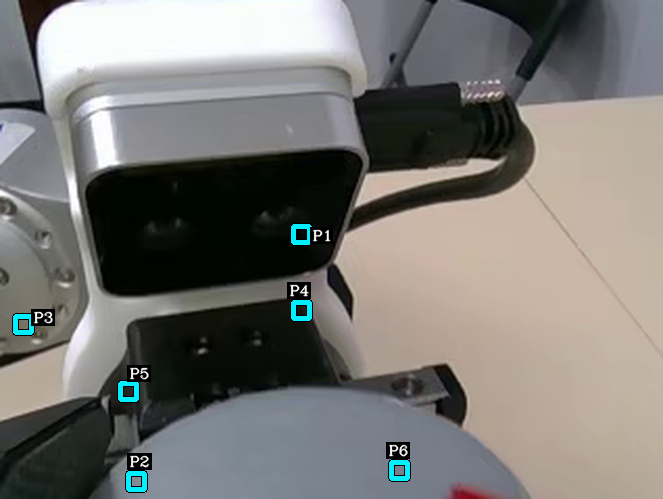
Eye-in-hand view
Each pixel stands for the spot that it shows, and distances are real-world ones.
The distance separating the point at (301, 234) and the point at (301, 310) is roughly 20 mm.
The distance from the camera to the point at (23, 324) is 235 mm.
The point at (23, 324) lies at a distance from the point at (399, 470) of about 179 mm.
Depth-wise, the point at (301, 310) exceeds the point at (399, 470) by 77 mm.
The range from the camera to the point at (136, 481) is 84 mm.
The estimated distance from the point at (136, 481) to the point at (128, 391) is 71 mm.
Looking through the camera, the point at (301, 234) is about 145 mm away.
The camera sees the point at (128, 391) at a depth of 153 mm.
